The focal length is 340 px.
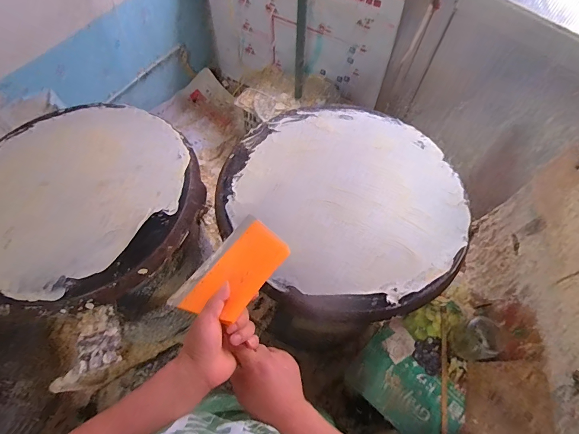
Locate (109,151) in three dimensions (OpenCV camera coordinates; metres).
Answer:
(-0.514, -0.187, 0.927)

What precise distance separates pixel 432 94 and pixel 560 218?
2.856ft

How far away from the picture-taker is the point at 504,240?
967 mm

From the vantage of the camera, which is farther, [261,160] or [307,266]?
[261,160]

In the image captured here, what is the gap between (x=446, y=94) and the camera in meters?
1.443

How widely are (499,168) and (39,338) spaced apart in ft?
6.074

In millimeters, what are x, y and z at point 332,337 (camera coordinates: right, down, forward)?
(165, 477, 1351)

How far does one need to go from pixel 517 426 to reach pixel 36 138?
1412mm

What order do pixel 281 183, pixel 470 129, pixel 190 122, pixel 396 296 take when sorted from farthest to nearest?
pixel 190 122
pixel 470 129
pixel 281 183
pixel 396 296

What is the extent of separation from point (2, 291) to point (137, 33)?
140.3 cm

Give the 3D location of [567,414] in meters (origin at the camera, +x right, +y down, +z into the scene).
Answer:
(0.526, 0.376, 0.680)

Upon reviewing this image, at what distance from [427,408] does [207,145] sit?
1.649 m

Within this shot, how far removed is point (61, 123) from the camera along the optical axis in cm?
97.9

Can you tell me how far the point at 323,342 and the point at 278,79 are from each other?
49.57 inches

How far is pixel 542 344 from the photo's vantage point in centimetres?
77.7

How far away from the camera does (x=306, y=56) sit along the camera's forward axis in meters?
1.686

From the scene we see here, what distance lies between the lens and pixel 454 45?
51.54 inches

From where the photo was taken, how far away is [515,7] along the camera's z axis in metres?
1.097

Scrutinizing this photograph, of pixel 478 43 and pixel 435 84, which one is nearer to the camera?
pixel 478 43

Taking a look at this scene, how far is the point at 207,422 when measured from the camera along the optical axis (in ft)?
1.322

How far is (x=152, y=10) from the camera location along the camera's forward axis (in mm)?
1607

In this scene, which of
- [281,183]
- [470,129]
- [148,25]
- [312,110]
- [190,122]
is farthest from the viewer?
[190,122]
